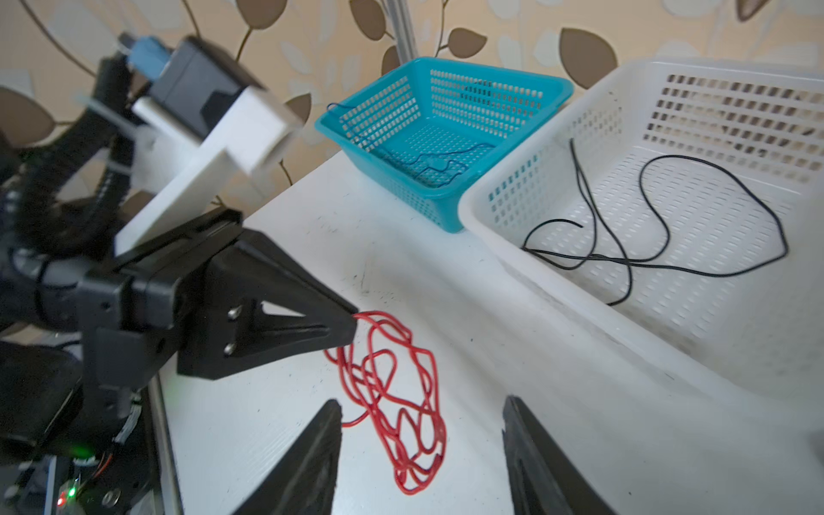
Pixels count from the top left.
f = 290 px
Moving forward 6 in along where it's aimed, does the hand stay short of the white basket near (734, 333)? no
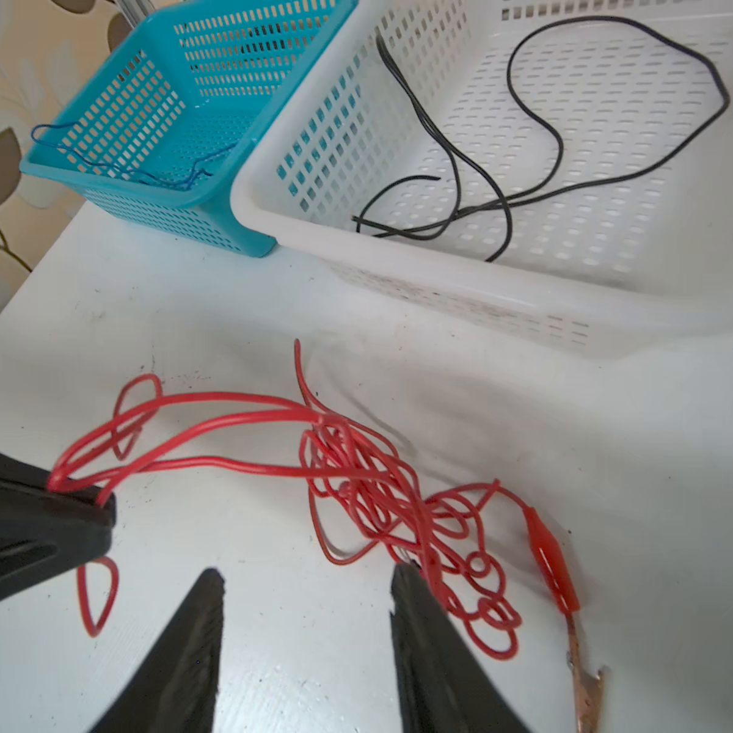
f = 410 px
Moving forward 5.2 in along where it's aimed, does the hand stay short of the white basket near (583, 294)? no
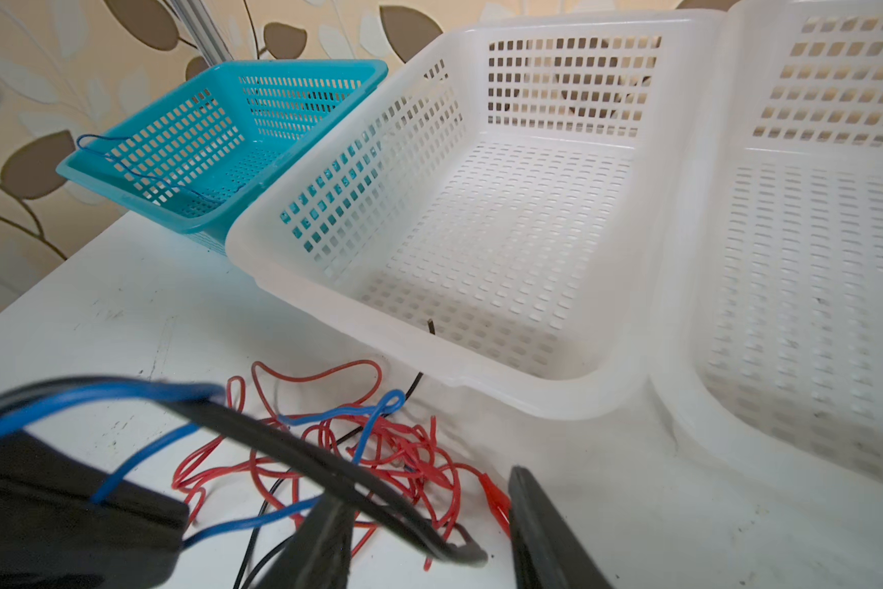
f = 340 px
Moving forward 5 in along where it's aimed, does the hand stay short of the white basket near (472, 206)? yes
